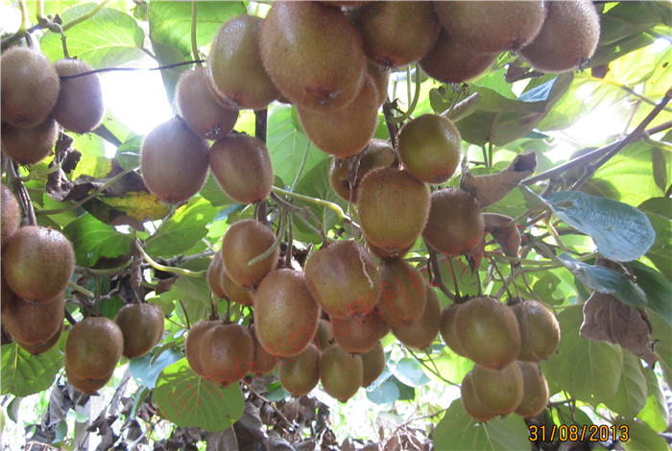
Prompt: Width of the fuzzy brown kiwi at (x=174, y=161) please.
Response: The physical width of the fuzzy brown kiwi at (x=174, y=161) comes out to 5.3 centimeters.

Prompt: Width of the cluster of kiwi fruit at (x=501, y=354) please.
Response: The physical width of the cluster of kiwi fruit at (x=501, y=354) comes out to 11.7 centimeters.

Prompt: Determine the length of the kiwi fruit at (x=239, y=66).
Response: Based on the photo, the length of the kiwi fruit at (x=239, y=66) is estimated at 6.1 centimeters.

